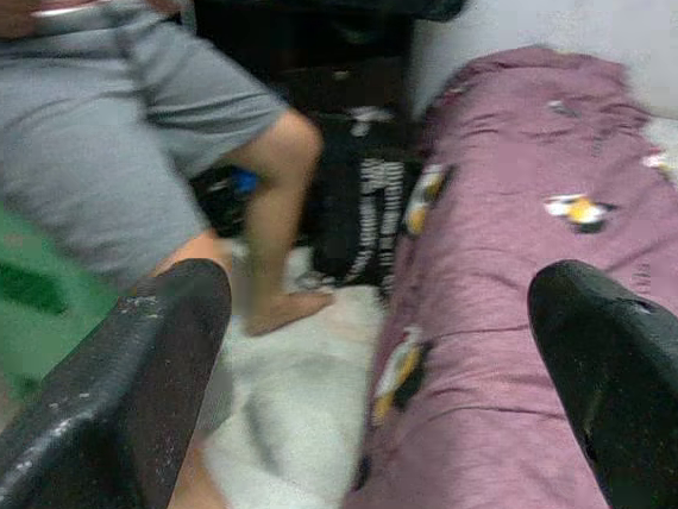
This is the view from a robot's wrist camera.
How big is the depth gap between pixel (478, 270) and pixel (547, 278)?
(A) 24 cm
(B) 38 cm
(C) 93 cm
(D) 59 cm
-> (D) 59 cm
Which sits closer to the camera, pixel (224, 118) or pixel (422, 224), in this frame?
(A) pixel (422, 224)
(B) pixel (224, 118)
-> (B) pixel (224, 118)
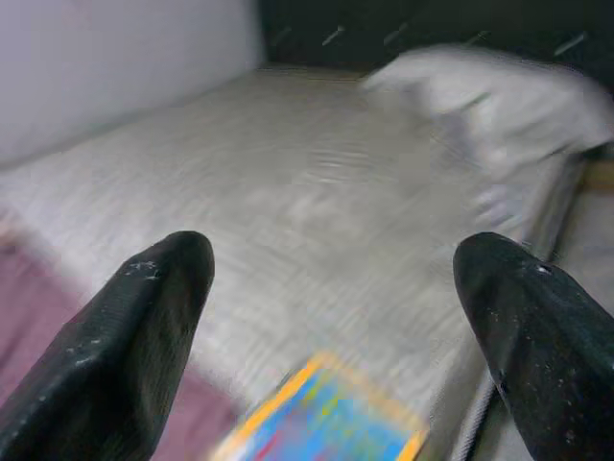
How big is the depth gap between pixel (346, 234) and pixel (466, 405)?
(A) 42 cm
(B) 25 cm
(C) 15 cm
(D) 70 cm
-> (B) 25 cm
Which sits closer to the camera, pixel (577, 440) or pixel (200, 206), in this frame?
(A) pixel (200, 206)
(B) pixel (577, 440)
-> (B) pixel (577, 440)
